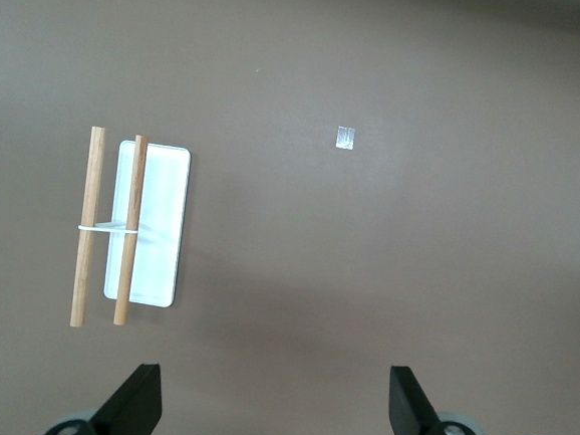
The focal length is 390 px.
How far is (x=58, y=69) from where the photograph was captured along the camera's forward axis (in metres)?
0.59

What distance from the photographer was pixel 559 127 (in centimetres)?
53.7

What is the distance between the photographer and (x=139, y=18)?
1.889ft

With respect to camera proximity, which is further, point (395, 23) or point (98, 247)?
point (98, 247)

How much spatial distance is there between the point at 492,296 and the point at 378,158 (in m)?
0.26

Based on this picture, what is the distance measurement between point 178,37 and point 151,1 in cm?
6.5

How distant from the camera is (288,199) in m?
0.57

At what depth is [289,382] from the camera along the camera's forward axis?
58.2cm

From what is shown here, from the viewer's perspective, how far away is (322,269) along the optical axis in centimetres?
57.1

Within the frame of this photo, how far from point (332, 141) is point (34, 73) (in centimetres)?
45.5

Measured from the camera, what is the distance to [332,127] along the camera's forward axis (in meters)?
0.56

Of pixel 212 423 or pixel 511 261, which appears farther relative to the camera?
pixel 212 423

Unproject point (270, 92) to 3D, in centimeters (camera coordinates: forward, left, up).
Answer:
(56.6, 2.8, 17.9)

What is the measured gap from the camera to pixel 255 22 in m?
0.56

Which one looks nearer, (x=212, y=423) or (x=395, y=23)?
(x=395, y=23)

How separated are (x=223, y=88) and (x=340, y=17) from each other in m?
0.20

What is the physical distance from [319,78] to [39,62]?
1.369 ft

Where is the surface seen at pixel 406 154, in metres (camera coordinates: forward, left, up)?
(0.555, -0.168, 0.090)

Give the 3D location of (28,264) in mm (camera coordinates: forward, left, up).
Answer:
(605, 403, -73)

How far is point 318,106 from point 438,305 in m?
0.34

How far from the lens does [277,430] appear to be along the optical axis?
58.6cm
